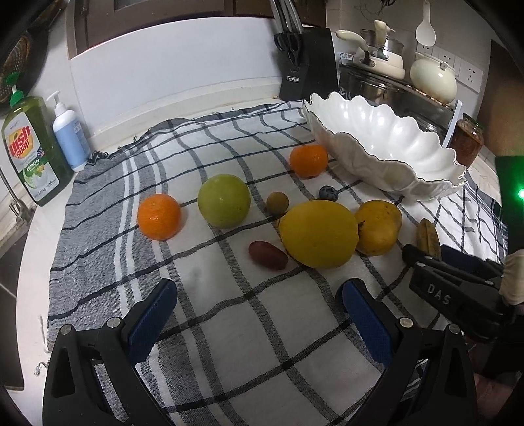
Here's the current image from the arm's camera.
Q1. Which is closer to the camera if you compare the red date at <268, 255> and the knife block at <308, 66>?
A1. The red date.

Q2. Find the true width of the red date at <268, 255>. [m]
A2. 0.020 m.

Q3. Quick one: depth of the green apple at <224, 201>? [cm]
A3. 16.5 cm.

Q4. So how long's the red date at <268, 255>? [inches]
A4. 1.3 in.

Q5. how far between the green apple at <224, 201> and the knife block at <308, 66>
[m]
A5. 0.433 m.

